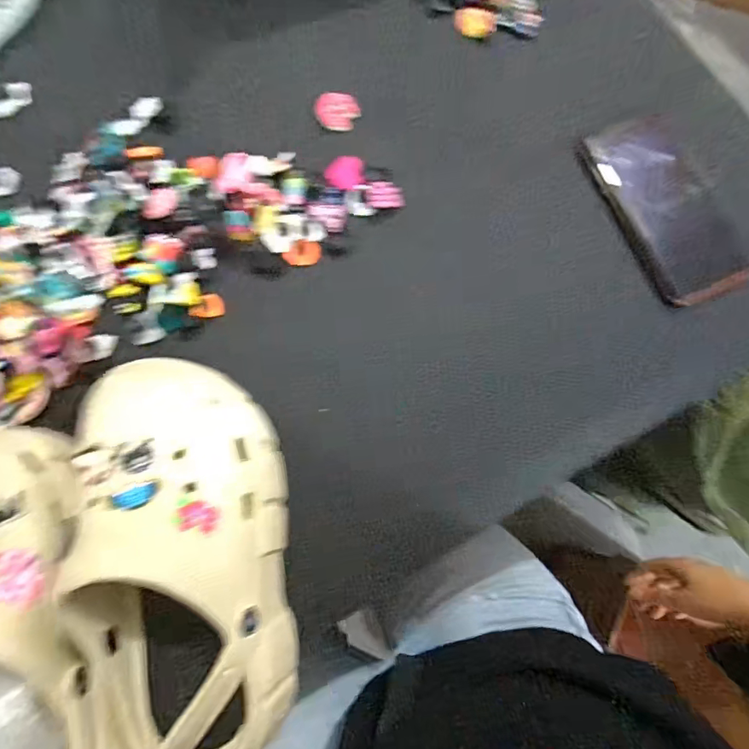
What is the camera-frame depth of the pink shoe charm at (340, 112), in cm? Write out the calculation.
Opposite edges: (313, 112), (361, 112)
Actual span across the view ≈ 4.1 cm
Apparent span = 361 - 313 = 48 px
Focal length ≈ 480 px
Distance = focal length * actual span / apparent span = 480 * 4.1 / 48 = 41.0 cm
